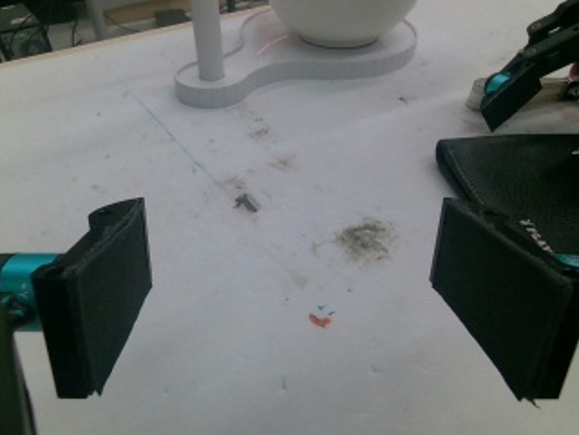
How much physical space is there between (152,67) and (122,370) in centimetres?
28.4

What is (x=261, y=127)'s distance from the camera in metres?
0.28

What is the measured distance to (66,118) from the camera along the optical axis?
0.917 feet

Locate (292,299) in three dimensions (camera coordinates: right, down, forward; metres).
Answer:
(0.001, 0.036, 0.174)

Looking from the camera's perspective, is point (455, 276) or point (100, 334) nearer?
point (100, 334)

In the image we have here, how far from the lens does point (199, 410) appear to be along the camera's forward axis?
138 mm

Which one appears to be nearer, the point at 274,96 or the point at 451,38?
the point at 274,96

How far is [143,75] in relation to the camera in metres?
0.34

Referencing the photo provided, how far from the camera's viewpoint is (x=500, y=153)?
240 mm

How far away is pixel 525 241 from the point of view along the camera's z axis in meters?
0.08

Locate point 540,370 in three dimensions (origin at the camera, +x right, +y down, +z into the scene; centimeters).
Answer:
(4.5, 2.7, 7.4)

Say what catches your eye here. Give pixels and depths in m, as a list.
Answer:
- wallet [541, 182]: 0.225 m

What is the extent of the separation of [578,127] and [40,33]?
1.63m

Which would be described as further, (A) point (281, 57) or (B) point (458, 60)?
(B) point (458, 60)

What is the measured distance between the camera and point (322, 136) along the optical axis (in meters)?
0.27

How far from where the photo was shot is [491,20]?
0.46 m

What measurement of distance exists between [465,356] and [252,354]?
0.275 feet

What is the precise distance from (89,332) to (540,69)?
0.978 ft
